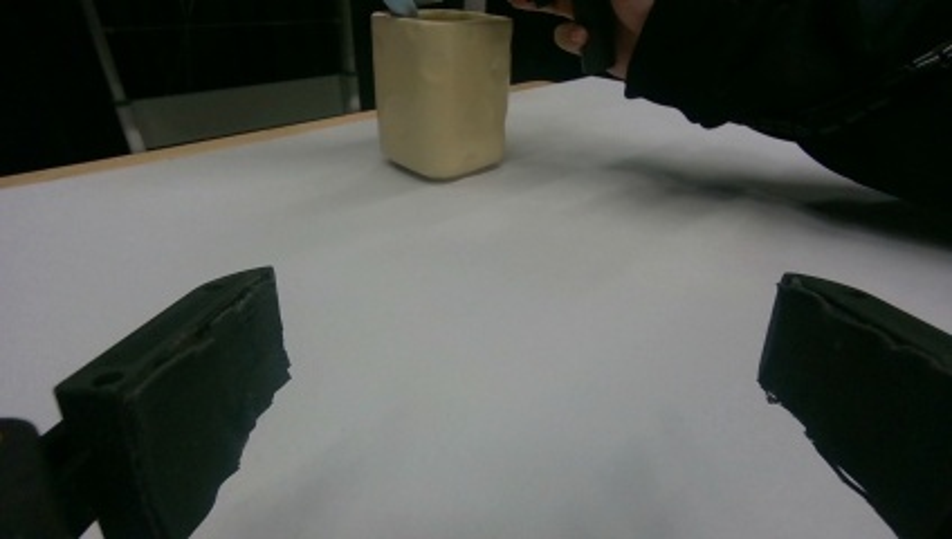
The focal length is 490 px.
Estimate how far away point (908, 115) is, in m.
0.281
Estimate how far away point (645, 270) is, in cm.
27.3
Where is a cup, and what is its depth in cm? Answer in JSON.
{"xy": [443, 93], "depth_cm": 33.5}
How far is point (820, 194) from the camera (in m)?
0.378
